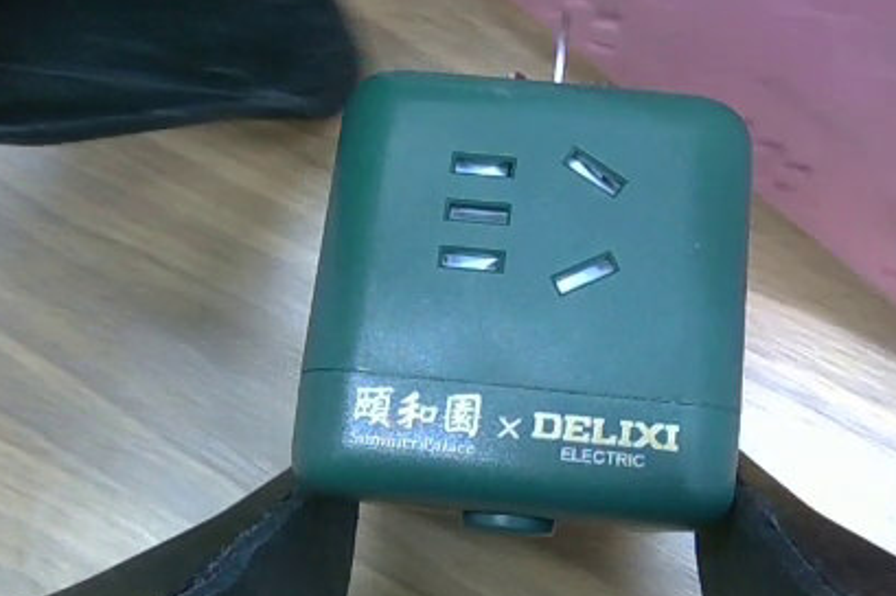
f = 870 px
grip width for the dark green cube plug located at 524,349: 0.056 m
